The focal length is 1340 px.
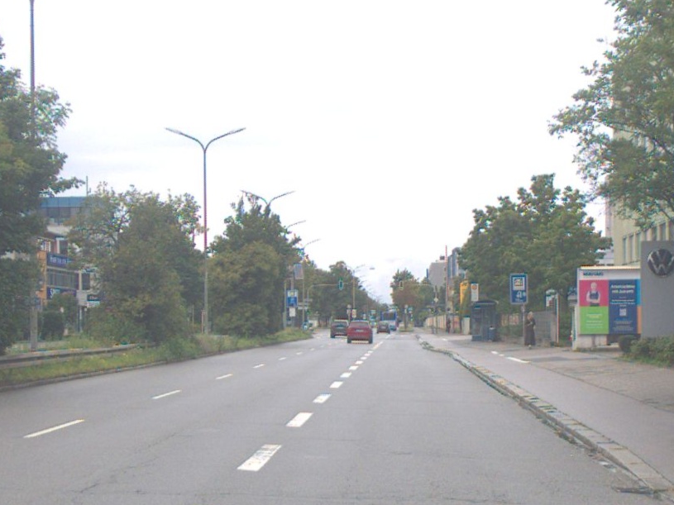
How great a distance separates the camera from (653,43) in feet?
80.3

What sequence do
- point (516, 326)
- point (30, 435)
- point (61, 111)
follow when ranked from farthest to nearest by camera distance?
point (516, 326) > point (61, 111) > point (30, 435)

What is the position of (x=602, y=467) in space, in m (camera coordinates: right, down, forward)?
(3.01, 2.32, 15.04)

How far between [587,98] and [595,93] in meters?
0.35

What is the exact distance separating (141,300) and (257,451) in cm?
2956

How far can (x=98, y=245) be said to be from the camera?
48.2 m

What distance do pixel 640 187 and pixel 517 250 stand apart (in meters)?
27.6

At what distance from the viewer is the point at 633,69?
3889 cm

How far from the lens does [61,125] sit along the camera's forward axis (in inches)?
1078

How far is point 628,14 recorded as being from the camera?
22714 millimetres

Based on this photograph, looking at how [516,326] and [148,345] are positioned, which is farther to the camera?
[516,326]

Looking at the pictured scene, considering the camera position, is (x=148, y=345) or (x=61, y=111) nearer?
(x=61, y=111)

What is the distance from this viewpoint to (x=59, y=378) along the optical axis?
31.7m

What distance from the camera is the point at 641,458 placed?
1511 centimetres

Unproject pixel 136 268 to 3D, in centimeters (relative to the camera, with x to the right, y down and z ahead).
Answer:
(-681, 51, 4552)

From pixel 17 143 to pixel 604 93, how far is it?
20.1m

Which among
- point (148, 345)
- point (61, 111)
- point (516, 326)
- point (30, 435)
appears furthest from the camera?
point (516, 326)

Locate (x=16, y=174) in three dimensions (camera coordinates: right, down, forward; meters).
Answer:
(-6.47, -1.49, 27.08)

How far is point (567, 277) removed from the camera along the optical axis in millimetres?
64581

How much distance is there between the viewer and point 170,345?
48221 mm

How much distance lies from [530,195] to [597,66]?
118 ft

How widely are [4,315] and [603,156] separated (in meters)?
20.5
